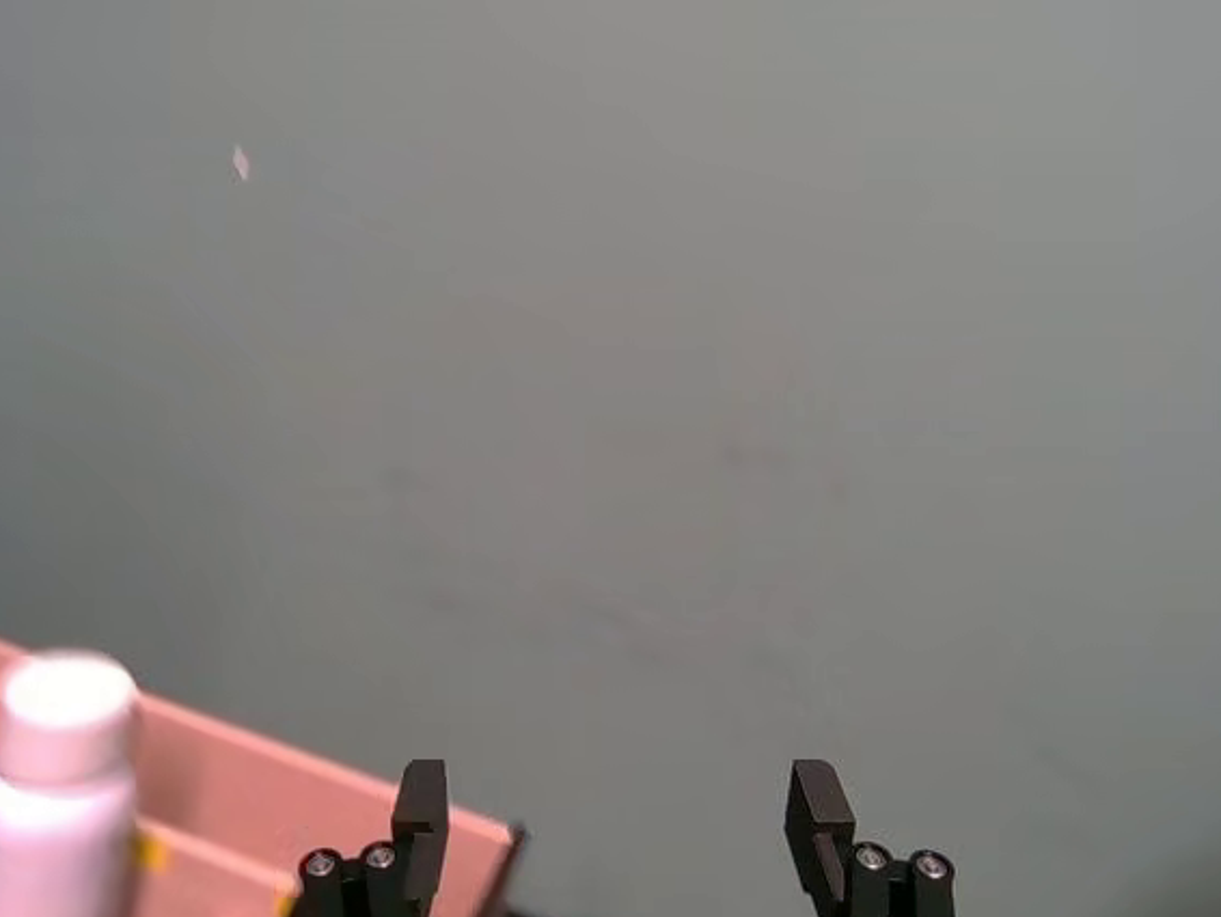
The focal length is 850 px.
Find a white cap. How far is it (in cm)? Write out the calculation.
Location: (63, 700)
Opposite edges: (60, 784), (71, 652)
Span in pixels = sqrt((71 - 60)^2 + (784 - 652)^2) = 132 px
Physical span: about 3.9 cm
Depth = focal length * physical span / span in pixels = 850 * 3.9 / 132 = 25.1 cm
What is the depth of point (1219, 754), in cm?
42.0
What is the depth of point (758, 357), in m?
0.421
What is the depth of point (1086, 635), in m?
0.420
